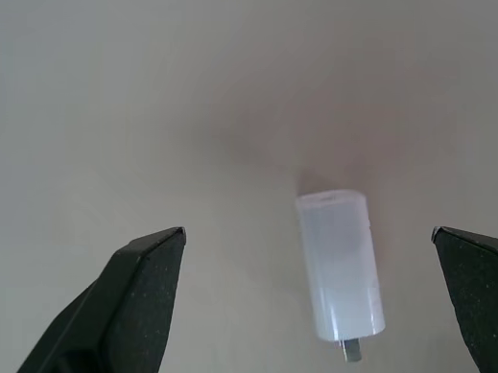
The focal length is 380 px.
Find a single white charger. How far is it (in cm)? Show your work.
Location: (340, 265)
Edges: (308, 281), (377, 270)
Apparent span = sqrt((377 - 308)^2 + (281 - 270)^2) = 70 px
Real span ≈ 2.4 cm
Distance from the camera = focal length * real span / apparent span = 380 * 2.4 / 70 = 13.0 cm
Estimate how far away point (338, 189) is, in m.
0.144
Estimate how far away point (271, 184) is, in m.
0.144
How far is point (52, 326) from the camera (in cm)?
6.3
